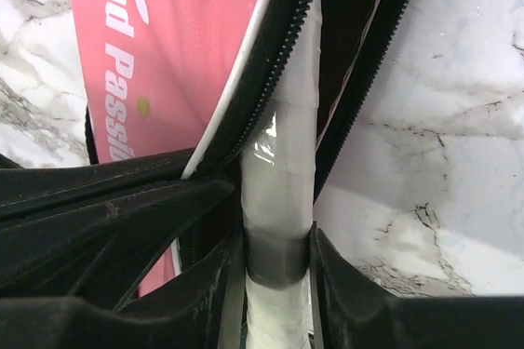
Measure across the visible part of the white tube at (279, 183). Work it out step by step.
Real size ≈ 2.4 cm
Opposite edges: (242, 182), (313, 185)
Size in the image = √((313 − 242)² + (185 − 182)²) = 71 px
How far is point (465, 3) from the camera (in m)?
0.114
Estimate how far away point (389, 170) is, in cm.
15.5
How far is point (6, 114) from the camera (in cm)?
29.5
